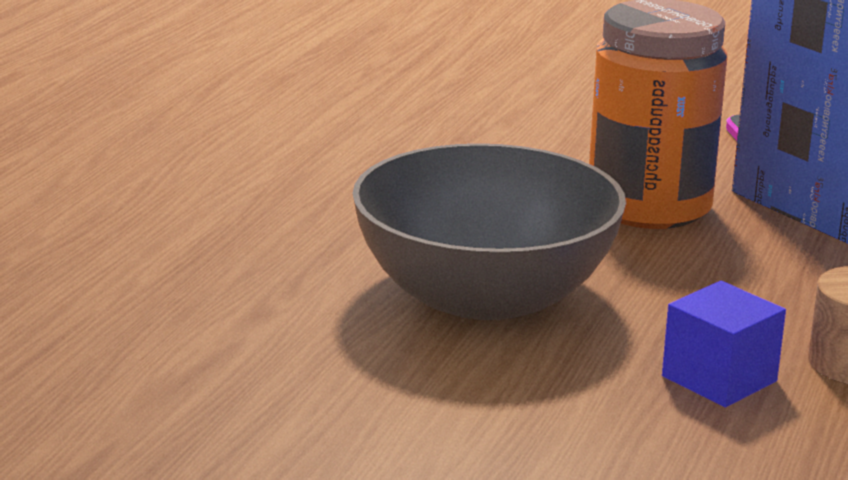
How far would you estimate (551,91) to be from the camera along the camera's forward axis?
1.150 meters

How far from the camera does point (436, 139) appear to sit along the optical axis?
1.065 metres

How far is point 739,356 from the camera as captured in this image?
30.01 inches

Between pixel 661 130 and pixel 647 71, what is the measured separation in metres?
0.034

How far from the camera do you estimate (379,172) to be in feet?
2.877

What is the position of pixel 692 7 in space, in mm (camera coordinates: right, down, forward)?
(149, -129, 941)

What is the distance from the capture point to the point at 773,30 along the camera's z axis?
0.940 meters

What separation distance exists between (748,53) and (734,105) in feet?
0.574

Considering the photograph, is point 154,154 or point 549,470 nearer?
point 549,470

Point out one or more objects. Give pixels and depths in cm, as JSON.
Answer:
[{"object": "jar", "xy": [659, 108], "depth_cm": 91.1}]

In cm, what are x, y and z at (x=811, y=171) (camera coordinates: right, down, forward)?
(21.6, -3.8, 94.2)

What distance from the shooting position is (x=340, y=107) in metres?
1.114

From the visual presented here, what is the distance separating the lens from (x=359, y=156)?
1037 mm

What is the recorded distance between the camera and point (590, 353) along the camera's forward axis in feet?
2.669

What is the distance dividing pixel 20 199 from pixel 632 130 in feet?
1.145

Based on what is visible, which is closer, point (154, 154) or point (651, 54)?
point (651, 54)

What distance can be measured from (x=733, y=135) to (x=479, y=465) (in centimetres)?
42.5

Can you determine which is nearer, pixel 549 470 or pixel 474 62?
pixel 549 470
